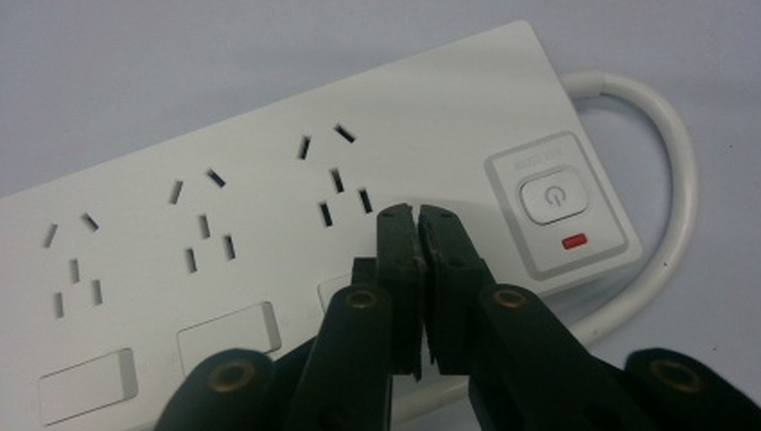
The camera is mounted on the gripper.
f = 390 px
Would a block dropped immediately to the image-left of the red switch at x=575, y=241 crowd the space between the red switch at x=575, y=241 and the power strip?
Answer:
Yes
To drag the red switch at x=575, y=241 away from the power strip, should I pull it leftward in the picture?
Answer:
No
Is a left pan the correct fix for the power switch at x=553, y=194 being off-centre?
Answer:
No
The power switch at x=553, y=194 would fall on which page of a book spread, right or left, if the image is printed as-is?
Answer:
Right
